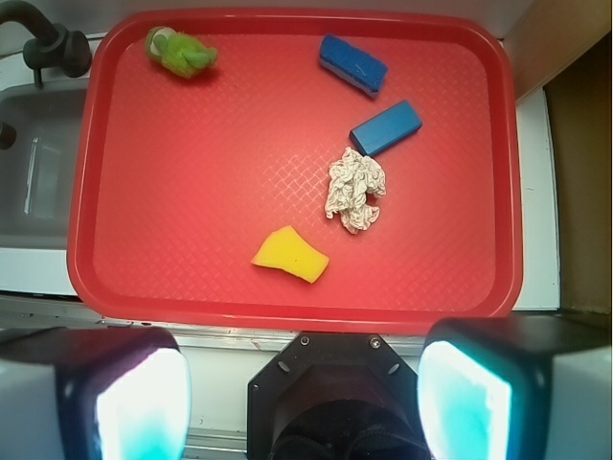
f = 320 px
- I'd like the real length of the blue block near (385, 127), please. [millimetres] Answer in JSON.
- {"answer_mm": 67}
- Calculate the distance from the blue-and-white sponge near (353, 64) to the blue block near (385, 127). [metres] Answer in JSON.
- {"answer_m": 0.068}
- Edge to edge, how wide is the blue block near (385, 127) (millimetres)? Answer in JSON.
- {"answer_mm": 31}
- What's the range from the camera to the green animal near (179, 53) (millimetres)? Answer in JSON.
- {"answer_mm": 282}
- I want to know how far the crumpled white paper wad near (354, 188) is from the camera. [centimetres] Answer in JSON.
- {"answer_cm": 26.4}
